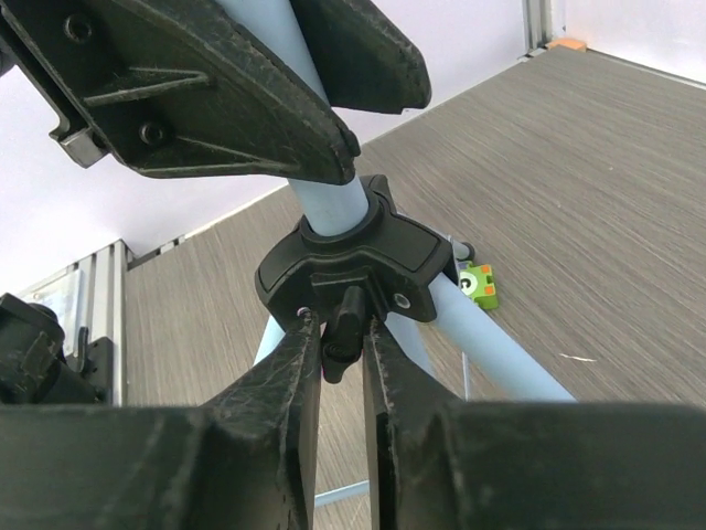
Operator: How far are pixel x=693, y=289 and the black tripod hub at pixel x=353, y=261 from each other, in cm? Roughly is fine. Tell me briefly.
Robot: The distance is about 35 centimetres.
Operator: What's the depth to the black tripod hub at pixel x=353, y=261, in cm? Roughly is fine. Tell me briefly.
Robot: About 13 centimetres from the camera.
Operator: Tell me the distance between the camera and pixel x=441, y=95. [cm] Roughly is fine. Tell me briefly.
Robot: The depth is 76 centimetres.
Operator: Which of pixel x=562, y=306 and pixel x=373, y=385 is at the greater distance from the camera? Tell me briefly.
Robot: Probably pixel x=562, y=306.
Operator: Could you estimate how far pixel x=693, y=289 is from the camera, in cm? Roughly is fine. Tell me briefly.
Robot: The camera is 36 centimetres from pixel x=693, y=289.
